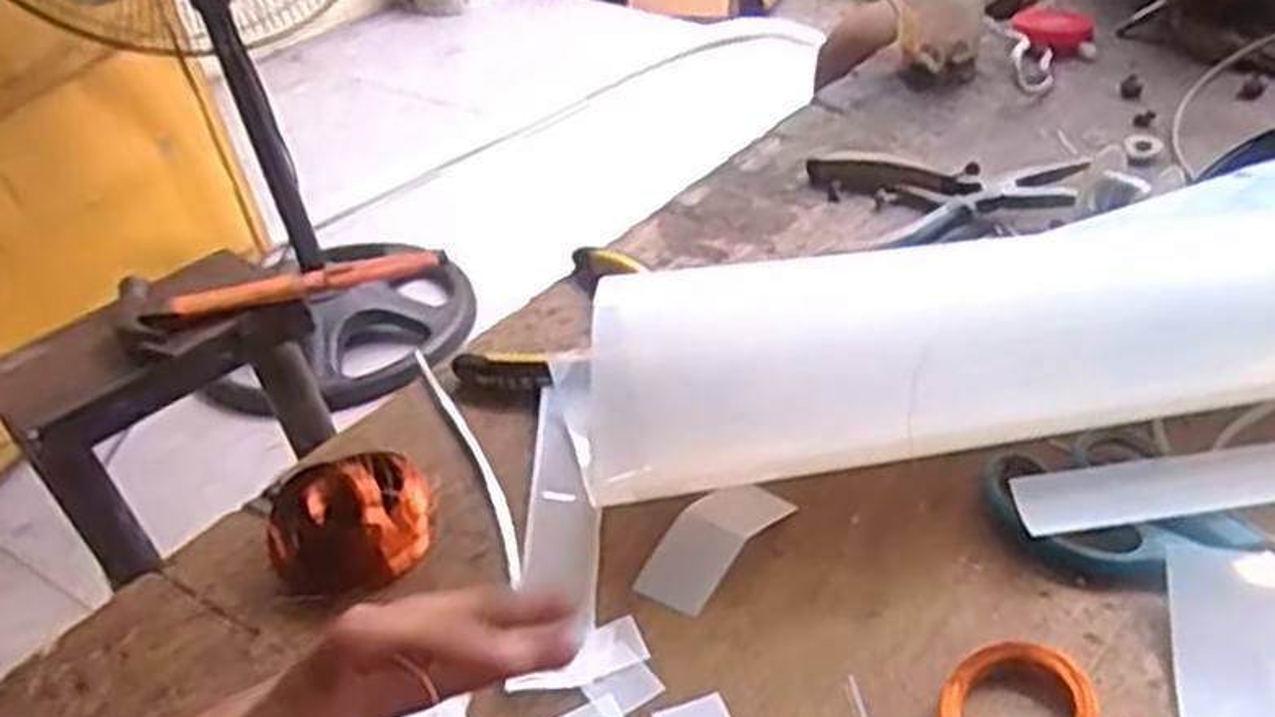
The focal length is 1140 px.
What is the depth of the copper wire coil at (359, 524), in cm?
47.8
